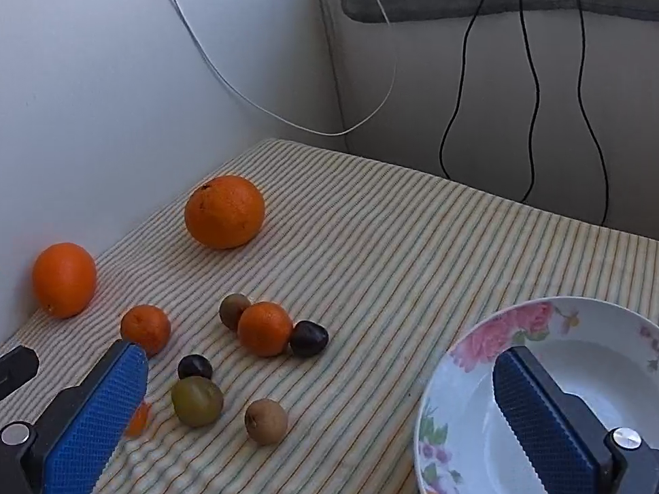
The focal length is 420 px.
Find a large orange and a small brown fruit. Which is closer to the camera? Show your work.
Large orange: at (226, 211), depth ≈ 35.0 cm
Small brown fruit: at (267, 422), depth ≈ 21.6 cm
Compare the depths: 21.6 < 35.0
Closer to the camera: small brown fruit
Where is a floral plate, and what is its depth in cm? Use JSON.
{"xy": [483, 493], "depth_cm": 16.4}
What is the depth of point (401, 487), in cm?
19.2
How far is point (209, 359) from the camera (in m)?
0.29
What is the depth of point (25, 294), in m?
0.35
